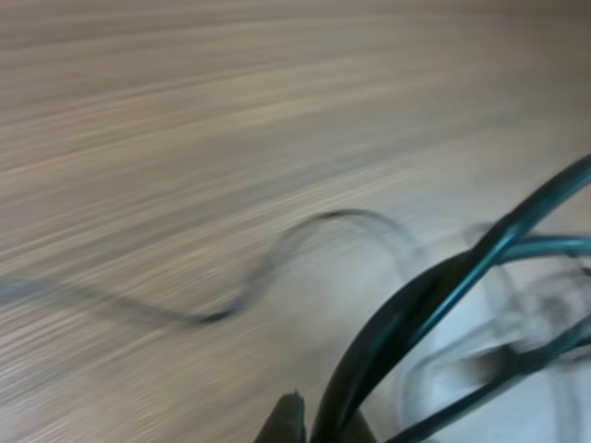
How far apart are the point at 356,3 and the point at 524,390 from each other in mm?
337

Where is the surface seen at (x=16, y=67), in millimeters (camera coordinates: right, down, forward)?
(-156, -86, 293)

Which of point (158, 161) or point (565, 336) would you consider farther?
point (565, 336)

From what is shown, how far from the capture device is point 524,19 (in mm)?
544

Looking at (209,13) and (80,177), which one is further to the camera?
(209,13)

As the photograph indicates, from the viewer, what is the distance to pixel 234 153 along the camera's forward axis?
0.327m

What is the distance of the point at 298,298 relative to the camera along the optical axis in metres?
0.303

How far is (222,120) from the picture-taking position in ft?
1.094

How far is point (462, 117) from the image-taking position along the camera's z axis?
43.3 centimetres

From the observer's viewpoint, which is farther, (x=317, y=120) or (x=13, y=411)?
(x=317, y=120)

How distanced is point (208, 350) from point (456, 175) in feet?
0.799

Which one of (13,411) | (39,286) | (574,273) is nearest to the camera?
(13,411)

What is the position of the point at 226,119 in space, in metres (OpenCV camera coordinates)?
(-0.044, -0.066, 0.336)

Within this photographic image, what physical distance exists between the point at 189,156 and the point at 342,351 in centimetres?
15.0

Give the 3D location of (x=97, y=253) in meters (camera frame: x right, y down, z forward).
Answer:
(-0.103, 0.017, 0.269)

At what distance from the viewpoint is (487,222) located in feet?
1.292

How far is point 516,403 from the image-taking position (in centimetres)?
33.5

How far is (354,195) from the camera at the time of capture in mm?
352

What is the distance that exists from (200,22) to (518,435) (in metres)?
0.356

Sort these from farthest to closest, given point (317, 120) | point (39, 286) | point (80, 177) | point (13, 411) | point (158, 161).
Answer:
1. point (317, 120)
2. point (158, 161)
3. point (80, 177)
4. point (39, 286)
5. point (13, 411)

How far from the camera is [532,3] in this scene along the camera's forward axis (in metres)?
0.566

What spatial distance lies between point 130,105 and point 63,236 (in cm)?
9.3

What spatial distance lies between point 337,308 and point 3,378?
178mm
